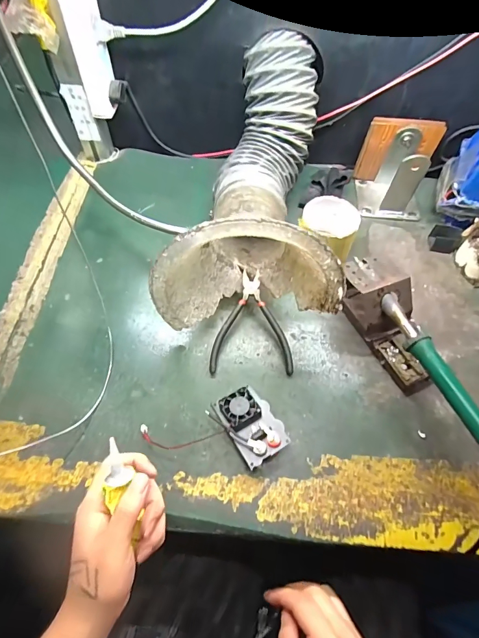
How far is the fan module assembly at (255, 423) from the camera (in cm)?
42.7
